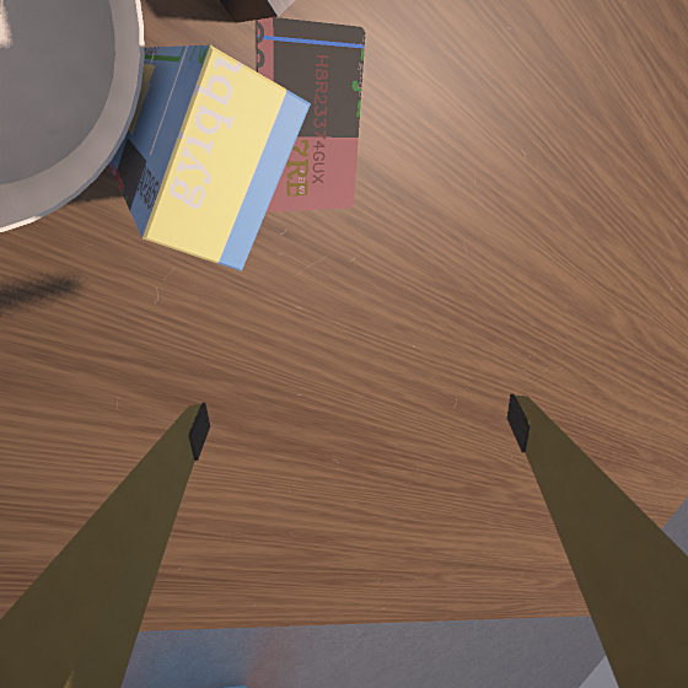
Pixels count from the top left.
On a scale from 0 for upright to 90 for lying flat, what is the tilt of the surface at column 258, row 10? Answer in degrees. 0
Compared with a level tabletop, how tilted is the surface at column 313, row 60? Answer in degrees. 0
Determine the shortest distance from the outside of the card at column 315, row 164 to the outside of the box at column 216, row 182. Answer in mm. 21
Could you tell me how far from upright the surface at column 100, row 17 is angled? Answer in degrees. 90
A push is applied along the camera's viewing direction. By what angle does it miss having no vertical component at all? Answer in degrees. 51
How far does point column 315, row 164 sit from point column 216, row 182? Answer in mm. 139
